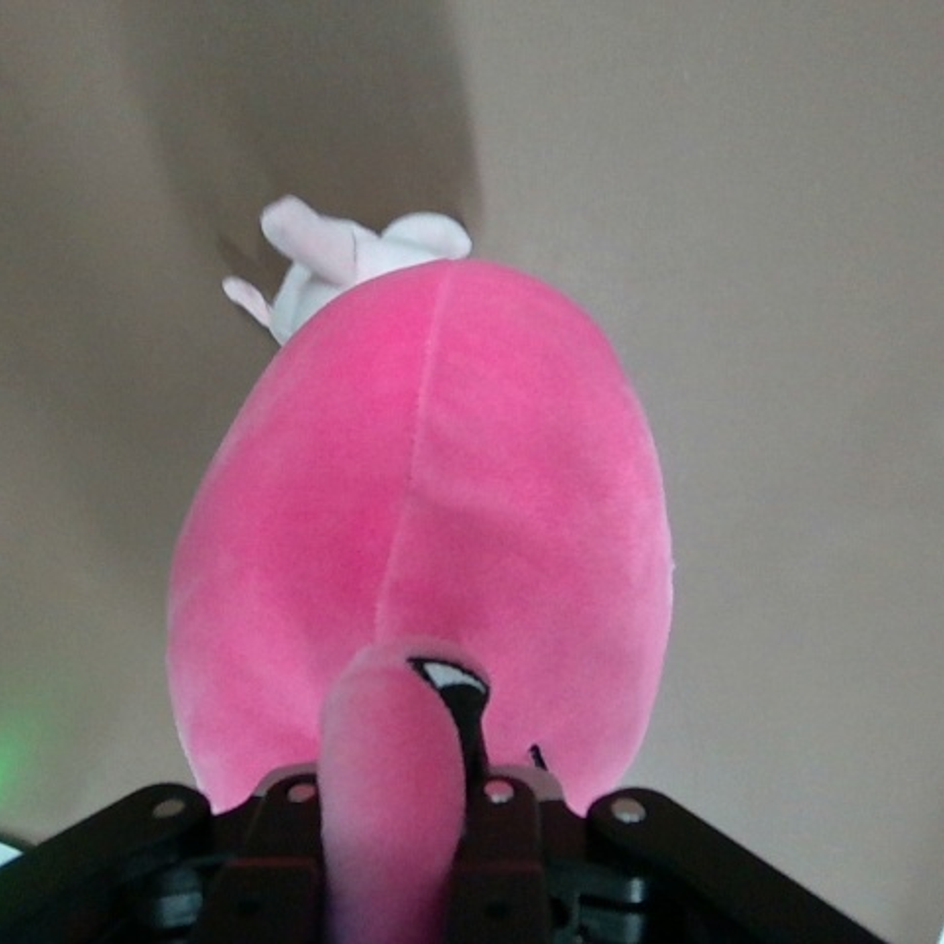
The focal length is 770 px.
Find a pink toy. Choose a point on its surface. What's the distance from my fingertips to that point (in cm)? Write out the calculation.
Where the fingertips would meet: at (423, 768), depth ≈ 16.4 cm
Pink toy: at (433, 486), depth ≈ 17.2 cm
Ahead = object depth − fingertip depth = 17.2 − 16.4 = 0.8 cm
Right of the fingertips ≈ 0.2 cm
Down from the fingertips ≈ -6.1 cm
Total distance = √(ahead² + right² + down²) = √(0.8² + 0.2² + (-6.1)²) = 6.2 cm
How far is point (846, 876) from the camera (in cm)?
81.4
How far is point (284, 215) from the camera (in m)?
0.287
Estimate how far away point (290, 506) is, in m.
0.181
